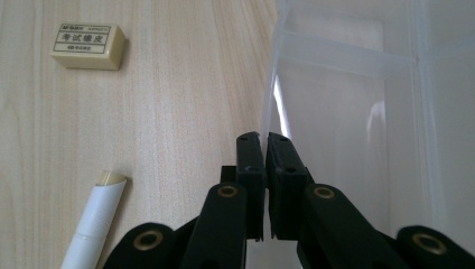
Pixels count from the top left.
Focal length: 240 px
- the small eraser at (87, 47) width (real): 2.4 centimeters
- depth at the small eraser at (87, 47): 12.9 centimeters
